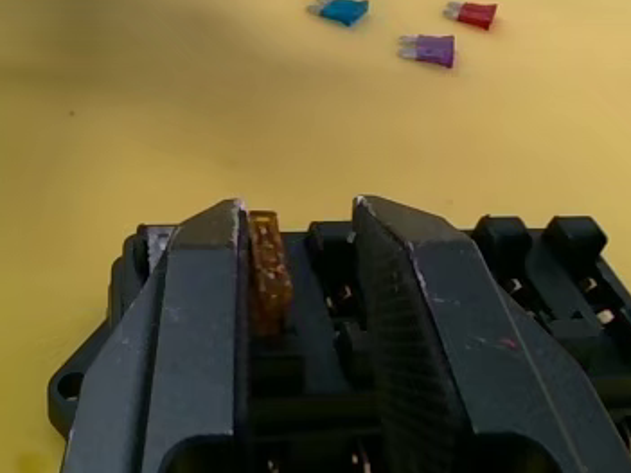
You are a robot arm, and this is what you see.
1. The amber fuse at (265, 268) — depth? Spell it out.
Four inches
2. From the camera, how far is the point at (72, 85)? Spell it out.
Seven inches
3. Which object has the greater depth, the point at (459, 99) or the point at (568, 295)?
The point at (459, 99)
